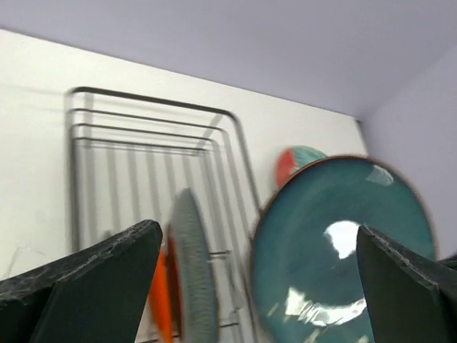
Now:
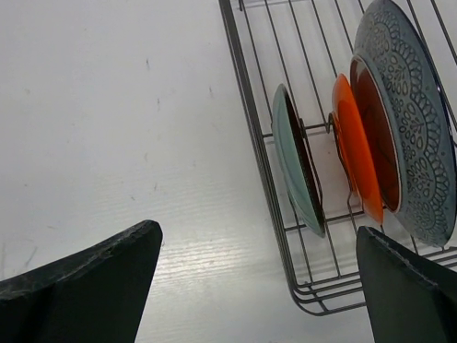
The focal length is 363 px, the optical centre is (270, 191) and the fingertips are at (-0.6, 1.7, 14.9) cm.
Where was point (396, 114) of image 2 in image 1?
[186, 277]
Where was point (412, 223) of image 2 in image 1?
out of view
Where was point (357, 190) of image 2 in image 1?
[155, 323]
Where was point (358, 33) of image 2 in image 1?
[172, 209]
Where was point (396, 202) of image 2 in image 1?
[181, 337]
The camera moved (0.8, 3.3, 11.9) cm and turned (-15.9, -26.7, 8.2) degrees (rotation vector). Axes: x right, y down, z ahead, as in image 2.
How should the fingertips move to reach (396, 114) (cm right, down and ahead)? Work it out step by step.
Same point in image 1: (186, 277)
Lens distortion: small
Without the rotation = (186, 277) rotated by (15.9, 26.7, -8.2) degrees = (365, 172)
Disparity in y = 172 − 114 = 58 px
Pixels from centre = 172 − 191 = -19 px
Depth = (focal length × move down − pixels from centre × move ahead) / disparity = (363 × 3.3 − (-19) × 11.9) / 58 = (1197.9 − (-226.1)) / 58 = 1424 / 58 = 24.6 cm
Right of the camera = (x − centre x) × depth / focal length = (396 − 270) × 24.6 / 363 = 8.5 cm
Down from the camera = (y − centre y) × depth / focal length = (114 − 191) × 24.6 / 363 = -5.2 cm
Offset = (right, down, depth) − fingertips = (8.5, -5.2, 24.6) − (-0.6, 1.7, 14.9) = (9.1, -6.9, 9.7) cm
Between the fingers? no
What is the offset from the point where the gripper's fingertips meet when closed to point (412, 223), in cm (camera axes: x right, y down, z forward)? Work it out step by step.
Same point in image 1: out of view, so can't triangulate
Depth ≈ 28.7 cm
Right of the camera = (x − centre x) × depth / focal length = (412 − 270) × 28.7 / 363 = 11.2 cm
Down from the camera = (y − centre y) × depth / focal length = (223 − 191) × 28.7 / 363 = 2.5 cm
Offset = (right, down, depth) − fingertips = (11.2, 2.5, 28.7) − (-0.6, 1.7, 14.9) = (11.8, 0.8, 13.8) cm
Between the fingers? no
